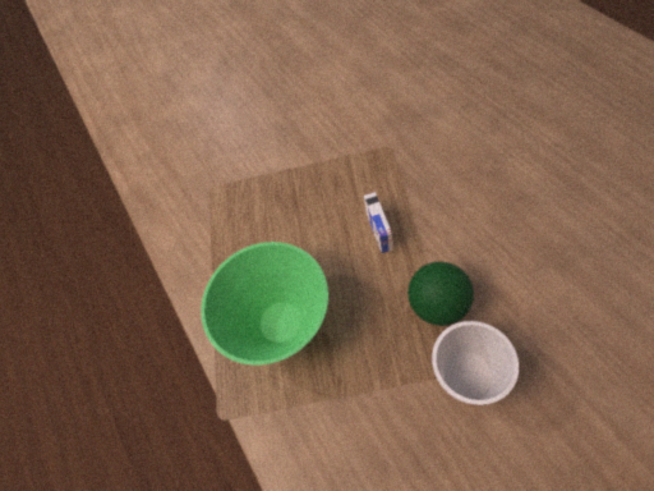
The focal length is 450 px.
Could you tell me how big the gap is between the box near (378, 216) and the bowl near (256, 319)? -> About 9.0 cm
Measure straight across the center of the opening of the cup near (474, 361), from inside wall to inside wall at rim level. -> About 7.3 cm
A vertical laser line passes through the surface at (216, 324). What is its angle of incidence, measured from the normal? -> About 64 degrees
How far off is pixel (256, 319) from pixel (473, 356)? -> About 25.7 cm
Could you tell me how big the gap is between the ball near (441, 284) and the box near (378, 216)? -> About 5.5 cm
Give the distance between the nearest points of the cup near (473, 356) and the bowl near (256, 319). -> About 11.4 cm
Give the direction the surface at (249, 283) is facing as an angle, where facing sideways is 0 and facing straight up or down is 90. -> About 29 degrees
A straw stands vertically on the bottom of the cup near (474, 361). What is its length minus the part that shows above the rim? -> About 5.8 cm
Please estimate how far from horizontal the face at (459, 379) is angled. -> About 0 degrees
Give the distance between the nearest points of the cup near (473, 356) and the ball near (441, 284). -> About 1.2 cm
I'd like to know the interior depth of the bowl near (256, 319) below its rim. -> About 7.5 cm
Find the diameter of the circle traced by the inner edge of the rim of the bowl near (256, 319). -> About 13.3 cm
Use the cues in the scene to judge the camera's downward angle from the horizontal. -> About 60 degrees
